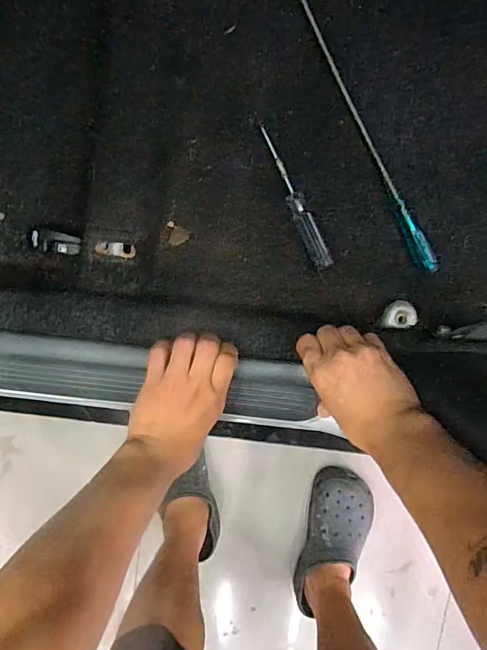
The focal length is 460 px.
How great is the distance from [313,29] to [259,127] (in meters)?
0.135

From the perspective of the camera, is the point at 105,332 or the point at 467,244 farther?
the point at 467,244

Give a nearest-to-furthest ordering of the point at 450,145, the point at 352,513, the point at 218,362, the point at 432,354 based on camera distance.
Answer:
the point at 218,362 → the point at 432,354 → the point at 450,145 → the point at 352,513

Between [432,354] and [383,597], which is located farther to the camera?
[383,597]

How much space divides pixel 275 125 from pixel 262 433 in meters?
0.516

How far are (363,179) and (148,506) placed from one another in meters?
0.466

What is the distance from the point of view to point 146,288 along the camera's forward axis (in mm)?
529

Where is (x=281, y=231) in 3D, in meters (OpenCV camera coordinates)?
(0.049, -0.119, 0.586)

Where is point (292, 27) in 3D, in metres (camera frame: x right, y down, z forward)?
(0.061, -0.372, 0.578)

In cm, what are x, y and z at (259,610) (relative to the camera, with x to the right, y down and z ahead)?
(3.1, 54.6, 88.4)

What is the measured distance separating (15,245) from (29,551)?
0.415 metres

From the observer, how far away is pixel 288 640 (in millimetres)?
863

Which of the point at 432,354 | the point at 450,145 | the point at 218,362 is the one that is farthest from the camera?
the point at 450,145

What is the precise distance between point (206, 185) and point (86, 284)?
193mm

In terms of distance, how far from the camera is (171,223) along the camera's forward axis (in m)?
0.561

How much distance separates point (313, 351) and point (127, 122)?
35.2 centimetres

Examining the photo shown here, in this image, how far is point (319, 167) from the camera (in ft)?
1.962

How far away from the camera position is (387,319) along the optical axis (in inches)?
22.81

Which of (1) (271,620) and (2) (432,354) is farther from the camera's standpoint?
(1) (271,620)

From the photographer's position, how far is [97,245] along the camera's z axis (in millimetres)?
531

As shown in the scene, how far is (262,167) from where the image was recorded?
59.5 cm

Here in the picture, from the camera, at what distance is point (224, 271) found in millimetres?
563

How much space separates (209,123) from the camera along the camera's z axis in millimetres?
584
